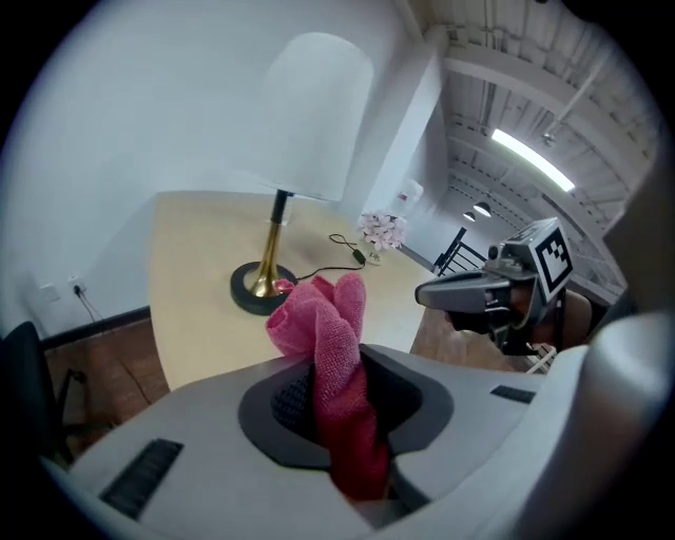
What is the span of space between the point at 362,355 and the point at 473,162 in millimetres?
5208

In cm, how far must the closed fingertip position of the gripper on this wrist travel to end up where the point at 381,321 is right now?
27.1

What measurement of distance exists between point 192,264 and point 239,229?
0.21 metres

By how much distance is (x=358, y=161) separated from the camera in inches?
48.87

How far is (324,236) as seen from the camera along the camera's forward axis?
645 millimetres

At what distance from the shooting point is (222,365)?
0.516ft

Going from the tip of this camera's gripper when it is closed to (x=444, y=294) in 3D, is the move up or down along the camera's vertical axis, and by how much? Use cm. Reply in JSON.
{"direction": "up", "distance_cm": 2.2}

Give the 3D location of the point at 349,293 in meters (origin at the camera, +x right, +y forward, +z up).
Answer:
(0.007, 0.108, -0.019)

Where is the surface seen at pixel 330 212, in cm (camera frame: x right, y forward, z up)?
(-5.8, 105.7, 37.0)

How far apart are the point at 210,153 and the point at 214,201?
0.26 meters

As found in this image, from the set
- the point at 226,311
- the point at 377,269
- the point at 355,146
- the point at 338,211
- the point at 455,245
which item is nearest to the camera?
the point at 226,311

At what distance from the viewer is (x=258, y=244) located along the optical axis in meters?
0.42

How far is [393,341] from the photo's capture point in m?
0.31

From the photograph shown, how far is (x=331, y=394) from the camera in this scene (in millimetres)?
70

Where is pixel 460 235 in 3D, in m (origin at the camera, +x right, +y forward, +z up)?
(3.037, 3.381, 0.765)

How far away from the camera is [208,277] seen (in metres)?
0.26

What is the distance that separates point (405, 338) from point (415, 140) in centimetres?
180.8

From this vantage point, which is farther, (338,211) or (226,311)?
(338,211)

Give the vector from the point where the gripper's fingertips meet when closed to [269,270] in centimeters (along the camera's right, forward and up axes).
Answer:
(-12.9, 15.3, 4.6)

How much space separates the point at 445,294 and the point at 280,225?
239 mm

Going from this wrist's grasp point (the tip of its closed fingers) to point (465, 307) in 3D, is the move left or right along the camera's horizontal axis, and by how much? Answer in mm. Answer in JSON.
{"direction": "right", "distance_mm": 127}

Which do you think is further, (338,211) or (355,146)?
(338,211)

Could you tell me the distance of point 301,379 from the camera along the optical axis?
6.7 centimetres

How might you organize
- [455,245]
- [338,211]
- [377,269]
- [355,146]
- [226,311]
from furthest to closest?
[455,245], [338,211], [355,146], [377,269], [226,311]

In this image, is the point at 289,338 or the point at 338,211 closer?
the point at 289,338

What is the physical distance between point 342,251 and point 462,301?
1.548 ft

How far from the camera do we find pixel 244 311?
23.8cm
